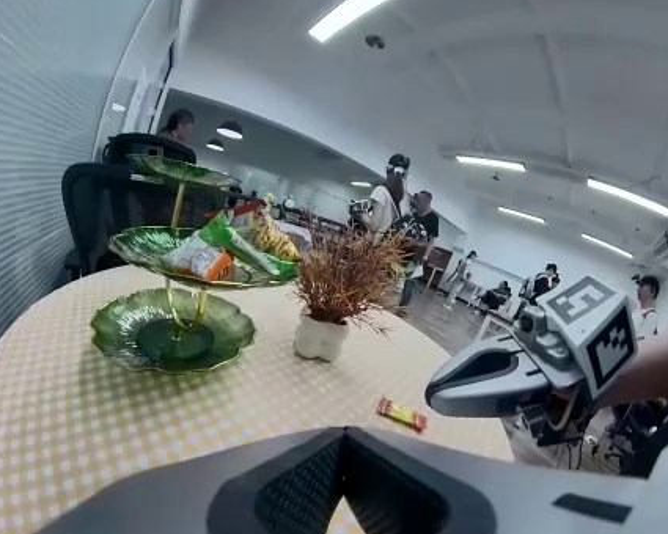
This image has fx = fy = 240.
Question: Say the depth of the spot at pixel (x=363, y=278). Roughly is fine. Don't use digits.
Answer: Three hundred fifty-four millimetres.

Question: Quick one: depth of the spot at pixel (x=245, y=442)? Roughly is fine. Don't use digits.
Answer: Two hundred twelve millimetres.

Question: Which lies at the greater depth: the spot at pixel (x=241, y=341) or the spot at pixel (x=384, y=140)?
Answer: The spot at pixel (x=384, y=140).

Question: Depth reading at the spot at pixel (x=255, y=126)? Roughly is fine. Don't use digits.
Answer: Three thousand seven hundred ninety-five millimetres.

Question: Tell me which of the spot at pixel (x=359, y=106) and the spot at pixel (x=500, y=380) sits nearer to the lens.
Answer: The spot at pixel (x=500, y=380).

Question: Work out how far the spot at pixel (x=500, y=380) is from the spot at pixel (x=245, y=442). Roughly is fine. Don't use digits.
Answer: Two hundred seventy-one millimetres.

Question: For the log: distance between the spot at pixel (x=384, y=140) and the spot at pixel (x=363, y=278)? Roughly is fine. Don't use digits.
Answer: Four thousand six hundred forty-five millimetres.

